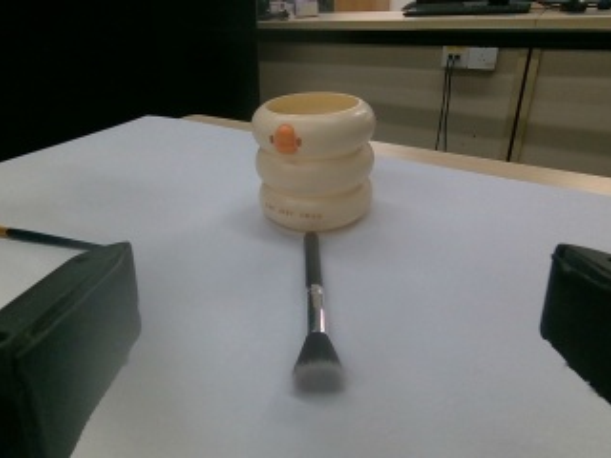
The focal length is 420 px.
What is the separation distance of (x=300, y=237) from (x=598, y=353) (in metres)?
0.282

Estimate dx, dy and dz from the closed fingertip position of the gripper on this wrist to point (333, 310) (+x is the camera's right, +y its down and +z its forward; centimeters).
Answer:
(1.0, 4.7, 15.8)

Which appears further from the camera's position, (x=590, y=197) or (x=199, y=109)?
(x=199, y=109)

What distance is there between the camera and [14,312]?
0.061 meters

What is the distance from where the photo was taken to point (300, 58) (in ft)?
5.460

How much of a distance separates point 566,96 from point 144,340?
1.478m

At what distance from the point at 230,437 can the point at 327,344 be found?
0.219 feet

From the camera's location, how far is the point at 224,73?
51.77 inches

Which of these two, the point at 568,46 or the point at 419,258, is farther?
the point at 568,46

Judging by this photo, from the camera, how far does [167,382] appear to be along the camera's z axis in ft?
0.739

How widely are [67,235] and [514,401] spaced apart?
369 mm

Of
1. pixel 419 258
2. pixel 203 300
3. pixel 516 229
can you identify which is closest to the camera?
pixel 203 300

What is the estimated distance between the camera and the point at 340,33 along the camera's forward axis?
1.195 meters

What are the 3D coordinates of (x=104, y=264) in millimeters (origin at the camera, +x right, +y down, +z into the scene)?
(-37, 6, 74)

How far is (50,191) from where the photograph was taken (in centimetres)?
45.7

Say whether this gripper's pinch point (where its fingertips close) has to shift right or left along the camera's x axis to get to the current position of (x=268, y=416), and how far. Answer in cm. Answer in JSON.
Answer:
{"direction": "left", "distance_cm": 2.6}

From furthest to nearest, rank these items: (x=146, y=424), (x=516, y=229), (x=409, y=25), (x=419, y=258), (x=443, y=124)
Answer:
(x=443, y=124) > (x=409, y=25) > (x=516, y=229) > (x=419, y=258) > (x=146, y=424)

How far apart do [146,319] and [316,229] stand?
14.9 centimetres

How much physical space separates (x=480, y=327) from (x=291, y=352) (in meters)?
0.114

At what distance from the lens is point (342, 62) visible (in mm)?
1588

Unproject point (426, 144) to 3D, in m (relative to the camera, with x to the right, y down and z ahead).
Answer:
(0.458, -0.322, 1.572)

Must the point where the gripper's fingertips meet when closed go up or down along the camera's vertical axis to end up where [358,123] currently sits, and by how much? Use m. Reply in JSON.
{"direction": "up", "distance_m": 0.088}

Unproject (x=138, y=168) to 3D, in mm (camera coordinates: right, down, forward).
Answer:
(-206, -74, 506)

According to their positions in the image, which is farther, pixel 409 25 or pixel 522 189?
pixel 409 25

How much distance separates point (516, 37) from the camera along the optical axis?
38.59 inches

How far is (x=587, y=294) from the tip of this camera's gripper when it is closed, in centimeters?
5.8

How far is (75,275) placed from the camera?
70mm
